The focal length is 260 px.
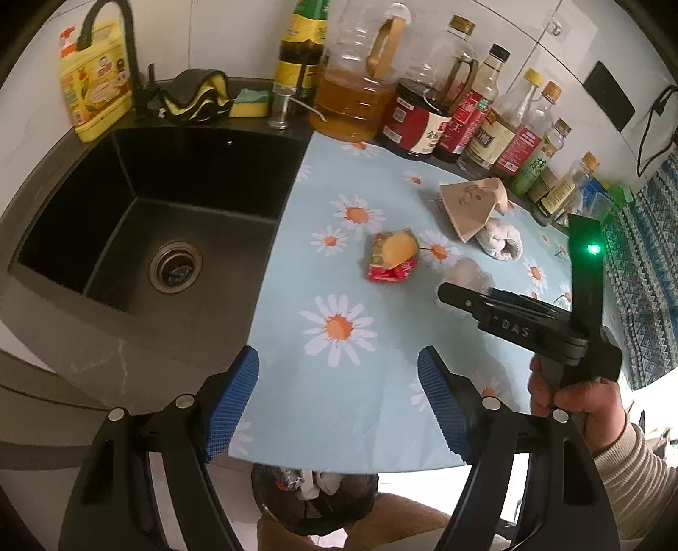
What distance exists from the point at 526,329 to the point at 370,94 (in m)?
0.35

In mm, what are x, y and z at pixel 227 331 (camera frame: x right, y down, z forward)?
(-182, 77, 389)

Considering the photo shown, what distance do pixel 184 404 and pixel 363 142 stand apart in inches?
16.27

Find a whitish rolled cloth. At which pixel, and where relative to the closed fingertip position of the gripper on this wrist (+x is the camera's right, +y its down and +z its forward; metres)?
[500,239], offset (0.201, -0.090, 0.151)

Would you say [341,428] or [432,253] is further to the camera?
[432,253]

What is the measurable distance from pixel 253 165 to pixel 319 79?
0.17 m

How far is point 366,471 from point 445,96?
1.506 feet

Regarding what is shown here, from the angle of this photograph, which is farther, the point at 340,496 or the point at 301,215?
the point at 340,496

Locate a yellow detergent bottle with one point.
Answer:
[95, 85]

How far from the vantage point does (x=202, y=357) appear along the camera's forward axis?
0.18m

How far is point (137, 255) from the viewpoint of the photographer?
1.292 ft

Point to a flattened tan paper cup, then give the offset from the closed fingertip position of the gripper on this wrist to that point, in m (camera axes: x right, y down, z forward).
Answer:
(470, 203), offset (0.157, -0.131, 0.147)

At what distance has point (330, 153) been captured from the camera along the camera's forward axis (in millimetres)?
337

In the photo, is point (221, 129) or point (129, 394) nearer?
point (129, 394)

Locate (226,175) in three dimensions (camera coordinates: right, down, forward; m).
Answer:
(-0.198, -0.188, 0.398)

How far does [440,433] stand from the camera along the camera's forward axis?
0.20 m

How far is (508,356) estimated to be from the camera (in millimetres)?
252

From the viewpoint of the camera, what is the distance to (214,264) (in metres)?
0.43

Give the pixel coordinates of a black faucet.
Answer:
(132, 57)

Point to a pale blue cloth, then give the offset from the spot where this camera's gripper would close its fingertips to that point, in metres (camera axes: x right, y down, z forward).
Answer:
(296, 381), offset (-0.034, 0.042, 0.064)

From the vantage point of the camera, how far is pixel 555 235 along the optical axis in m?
0.43

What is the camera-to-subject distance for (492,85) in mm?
273

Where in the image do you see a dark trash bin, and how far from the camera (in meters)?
(313,487), 0.449 meters
